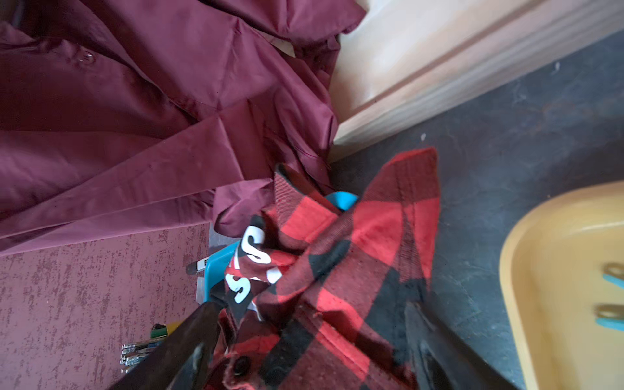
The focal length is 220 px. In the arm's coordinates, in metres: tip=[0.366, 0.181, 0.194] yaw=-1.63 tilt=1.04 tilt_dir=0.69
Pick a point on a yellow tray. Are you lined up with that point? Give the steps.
Yellow tray: pixel (562, 244)
Where the gripper would land if it went straight down: (385, 294)
Offset right in the image ≈ 0.075 m
Offset up in the image ≈ 0.029 m
Image right, in the arm's axes = (cos(yaw), sin(yaw)) = (cos(-1.63), sin(-1.63)) = (-0.059, -0.998)
Image up, in the arm's axes = (-sin(yaw), cos(yaw)) = (0.998, -0.059)
Move = offset right × image right + offset up × image up = 0.075 × (-0.059, -0.998) + 0.029 × (0.998, -0.059) = (0.025, -0.077) m
New position = tip + move = (0.366, 0.181) + (0.025, -0.077) = (0.391, 0.104) m
Distance to move = √(0.025² + (-0.077)²) = 0.081 m
Lined up (within 0.02 m)? 0.081 ≥ 0.02, so no
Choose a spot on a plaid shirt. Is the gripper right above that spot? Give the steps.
Plaid shirt: pixel (326, 271)
Where the gripper would land if it went straight down: (385, 294)
Offset right in the image ≈ -0.043 m
Offset up in the image ≈ 0.009 m
Image right, in the arm's axes = (cos(yaw), sin(yaw)) = (cos(-1.63), sin(-1.63)) = (-0.059, -0.998)
Image up, in the arm's axes = (-sin(yaw), cos(yaw)) = (0.998, -0.059)
Move = offset right × image right + offset up × image up = -0.043 × (-0.059, -0.998) + 0.009 × (0.998, -0.059) = (0.012, 0.042) m
New position = tip + move = (0.366, 0.181) + (0.012, 0.042) = (0.378, 0.223) m
Distance to move = √(0.012² + 0.042²) = 0.044 m
Lined up (within 0.02 m)? 0.044 ≥ 0.02, so no
